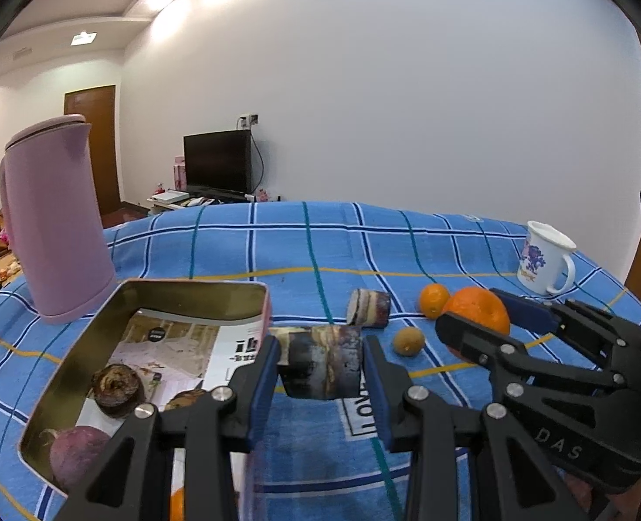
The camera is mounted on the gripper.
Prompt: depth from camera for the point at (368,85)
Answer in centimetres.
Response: 118.6 cm.

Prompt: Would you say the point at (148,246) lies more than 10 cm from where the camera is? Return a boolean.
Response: True

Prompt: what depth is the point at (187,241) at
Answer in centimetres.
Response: 32.4 cm.

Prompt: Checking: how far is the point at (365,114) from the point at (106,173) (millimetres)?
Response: 3814 mm.

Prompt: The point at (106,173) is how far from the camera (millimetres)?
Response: 2871 mm.

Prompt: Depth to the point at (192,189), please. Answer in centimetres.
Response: 196.2 cm.

